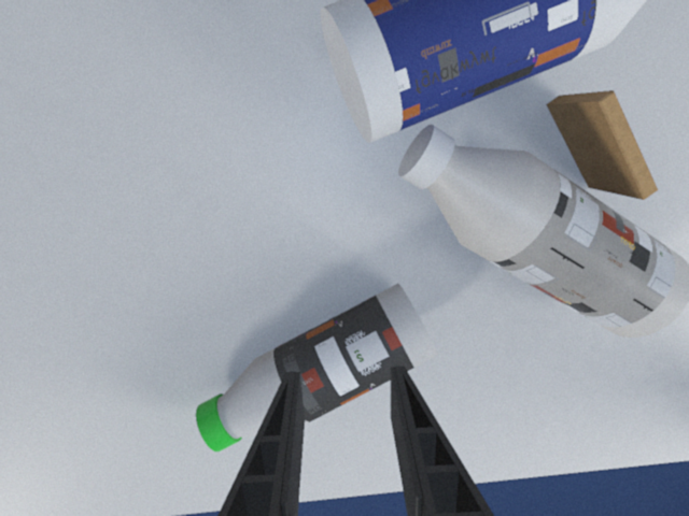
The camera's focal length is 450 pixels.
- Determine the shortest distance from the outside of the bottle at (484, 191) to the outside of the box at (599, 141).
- roughly 0.9 cm
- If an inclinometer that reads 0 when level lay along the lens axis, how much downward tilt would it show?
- roughly 71°
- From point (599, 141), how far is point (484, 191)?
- roughly 7.5 cm
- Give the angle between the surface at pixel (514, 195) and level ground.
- roughly 28°
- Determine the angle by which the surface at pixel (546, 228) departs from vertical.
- roughly 88°
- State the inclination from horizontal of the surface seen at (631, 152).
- roughly 1°
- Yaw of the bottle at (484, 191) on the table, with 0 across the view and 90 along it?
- roughly 30°
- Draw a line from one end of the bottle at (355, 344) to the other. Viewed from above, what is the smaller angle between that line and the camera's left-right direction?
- roughly 27°
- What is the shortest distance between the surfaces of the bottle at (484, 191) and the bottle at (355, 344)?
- roughly 4.0 cm
